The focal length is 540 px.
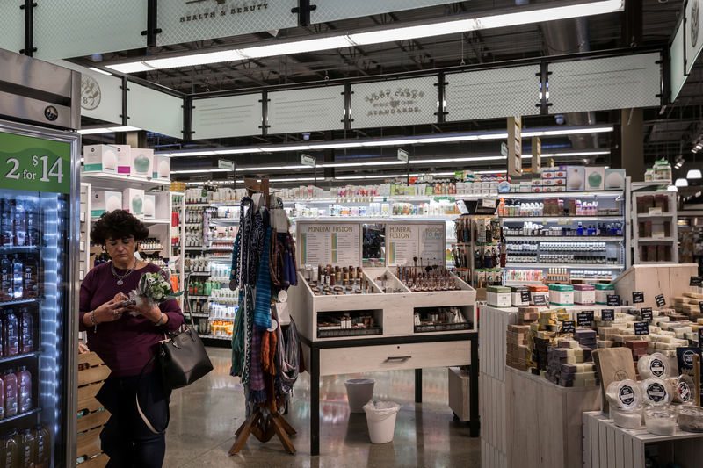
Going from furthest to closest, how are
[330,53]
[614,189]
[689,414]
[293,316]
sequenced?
[330,53]
[614,189]
[293,316]
[689,414]

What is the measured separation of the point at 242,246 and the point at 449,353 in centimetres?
212

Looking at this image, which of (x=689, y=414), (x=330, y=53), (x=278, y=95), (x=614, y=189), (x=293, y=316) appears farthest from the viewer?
(x=330, y=53)

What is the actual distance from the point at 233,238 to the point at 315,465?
602cm

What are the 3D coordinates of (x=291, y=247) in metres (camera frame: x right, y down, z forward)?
(-0.52, 0.11, 4.67)

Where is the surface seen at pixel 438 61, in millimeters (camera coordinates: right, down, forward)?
(2225, -4383, 13711)

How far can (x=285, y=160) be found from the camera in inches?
843

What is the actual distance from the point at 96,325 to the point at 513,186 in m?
7.70

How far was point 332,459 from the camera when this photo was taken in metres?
4.41

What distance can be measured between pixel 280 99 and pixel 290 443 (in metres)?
4.29

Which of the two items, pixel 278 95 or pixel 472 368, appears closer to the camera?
pixel 472 368

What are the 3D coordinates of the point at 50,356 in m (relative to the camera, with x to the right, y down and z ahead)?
(-1.31, 0.54, 2.34)

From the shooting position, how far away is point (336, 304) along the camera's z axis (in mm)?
4676

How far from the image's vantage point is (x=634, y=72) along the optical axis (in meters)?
5.66

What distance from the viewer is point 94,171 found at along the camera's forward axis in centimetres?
638

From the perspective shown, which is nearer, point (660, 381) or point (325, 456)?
point (660, 381)

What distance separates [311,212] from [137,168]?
4277 mm

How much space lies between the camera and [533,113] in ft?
19.4

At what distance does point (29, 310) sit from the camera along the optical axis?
8.02 ft

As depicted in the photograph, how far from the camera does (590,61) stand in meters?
5.81

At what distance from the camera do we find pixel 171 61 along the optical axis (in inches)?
210

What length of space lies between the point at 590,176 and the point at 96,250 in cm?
746

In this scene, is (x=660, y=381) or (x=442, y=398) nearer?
(x=660, y=381)
